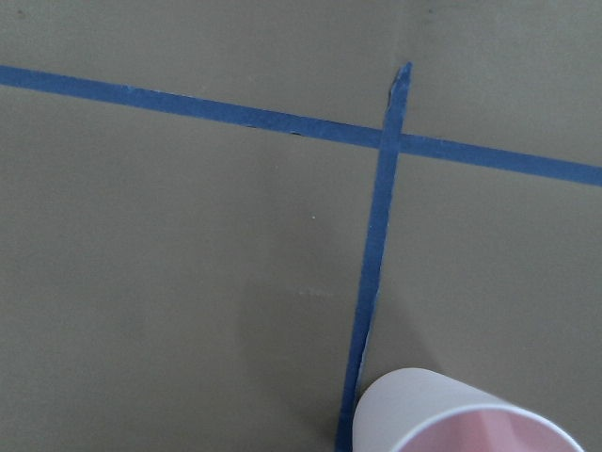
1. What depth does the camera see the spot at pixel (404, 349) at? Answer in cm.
21.6 cm
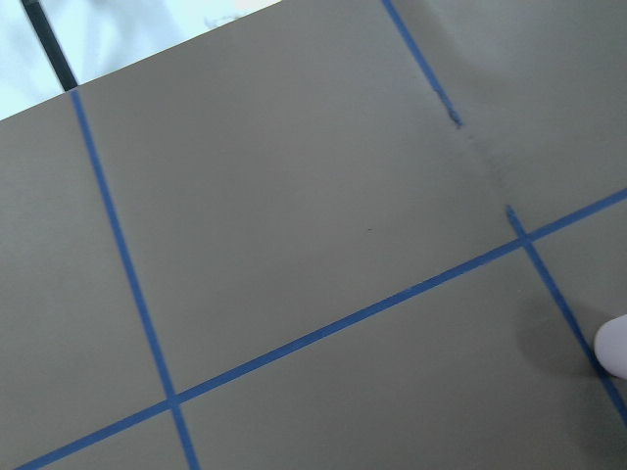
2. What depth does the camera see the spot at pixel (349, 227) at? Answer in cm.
50.0 cm
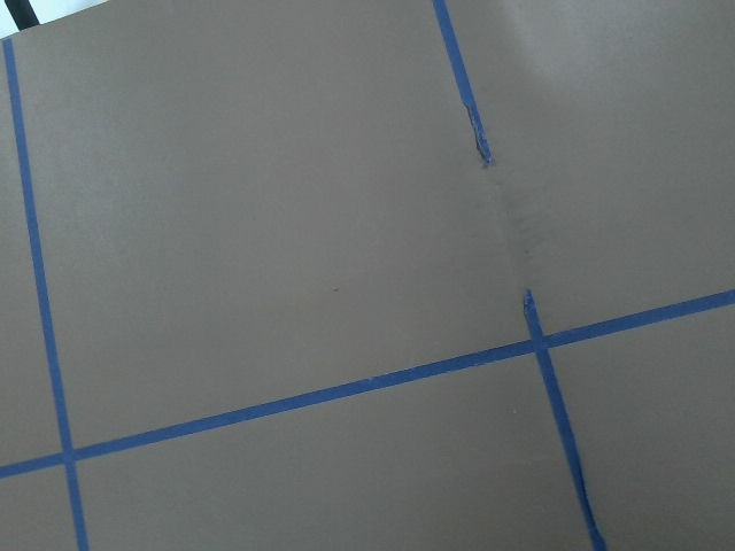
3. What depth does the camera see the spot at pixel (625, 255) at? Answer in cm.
40.6 cm
